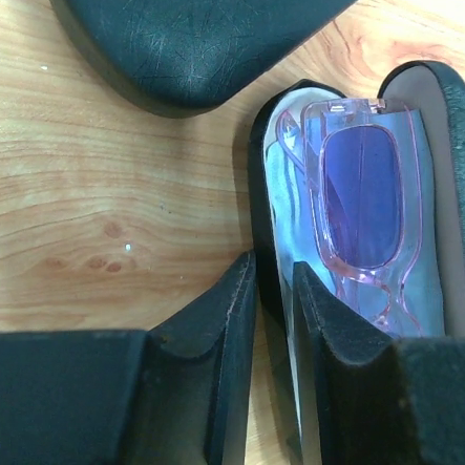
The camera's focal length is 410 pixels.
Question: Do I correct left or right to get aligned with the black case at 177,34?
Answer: left

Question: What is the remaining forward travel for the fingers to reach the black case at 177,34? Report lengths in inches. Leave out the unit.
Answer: 0.8

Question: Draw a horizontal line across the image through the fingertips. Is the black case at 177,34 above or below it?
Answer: above

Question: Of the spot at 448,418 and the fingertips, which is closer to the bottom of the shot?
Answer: the spot at 448,418

